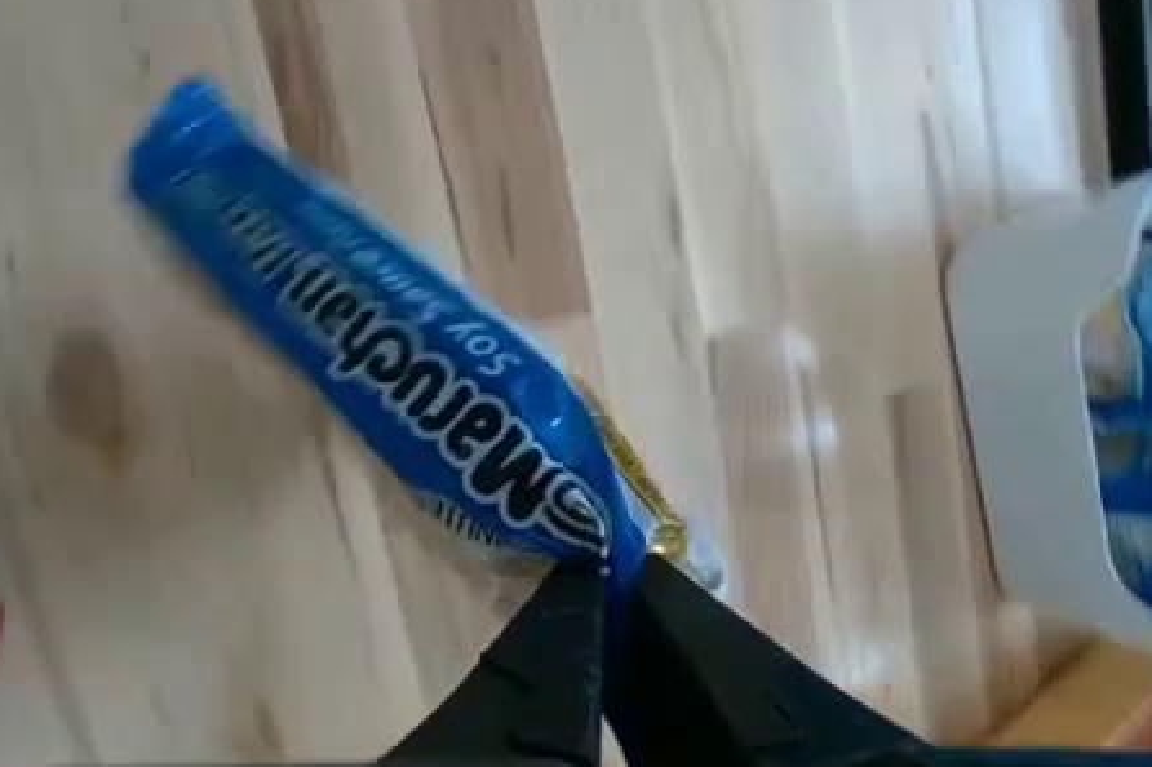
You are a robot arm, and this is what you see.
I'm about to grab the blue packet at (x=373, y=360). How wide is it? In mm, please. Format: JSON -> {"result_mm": 24}
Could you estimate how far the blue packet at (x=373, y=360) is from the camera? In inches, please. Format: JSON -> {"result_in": 4.4}
